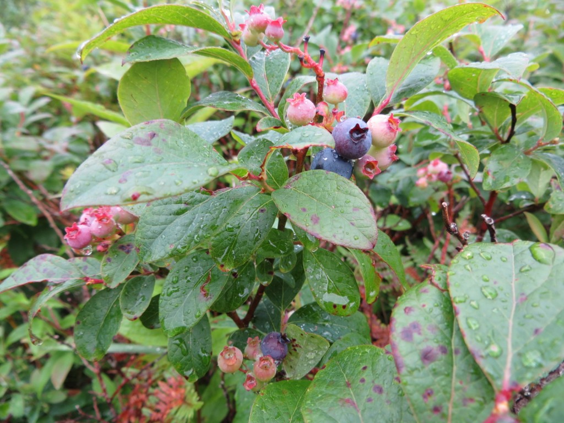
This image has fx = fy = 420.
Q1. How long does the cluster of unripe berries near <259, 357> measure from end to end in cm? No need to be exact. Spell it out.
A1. Two centimetres.

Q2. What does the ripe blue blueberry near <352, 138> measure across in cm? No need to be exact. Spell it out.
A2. One centimetre.

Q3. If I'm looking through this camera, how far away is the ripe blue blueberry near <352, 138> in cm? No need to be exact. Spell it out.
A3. Eleven centimetres.

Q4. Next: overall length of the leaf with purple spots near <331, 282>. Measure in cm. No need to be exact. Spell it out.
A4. Two centimetres.

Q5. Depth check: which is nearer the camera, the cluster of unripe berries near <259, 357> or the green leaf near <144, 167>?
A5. The green leaf.

